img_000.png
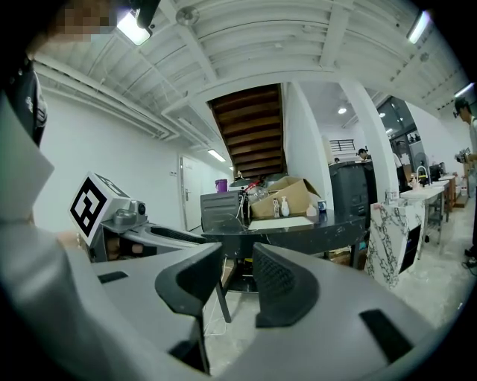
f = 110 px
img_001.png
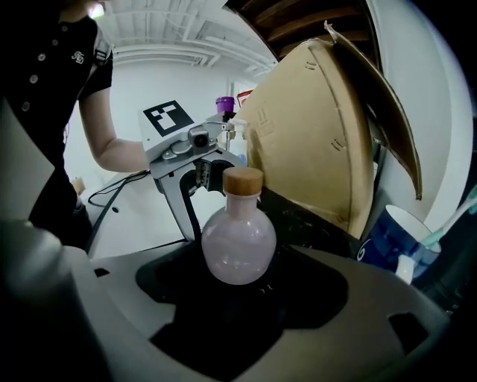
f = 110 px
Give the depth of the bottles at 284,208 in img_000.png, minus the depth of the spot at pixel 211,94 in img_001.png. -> -0.95 meters
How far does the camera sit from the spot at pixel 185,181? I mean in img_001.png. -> About 0.14 meters
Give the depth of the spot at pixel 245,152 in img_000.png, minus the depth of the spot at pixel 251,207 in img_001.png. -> 2.54 meters
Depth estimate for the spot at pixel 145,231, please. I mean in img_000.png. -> About 0.11 meters
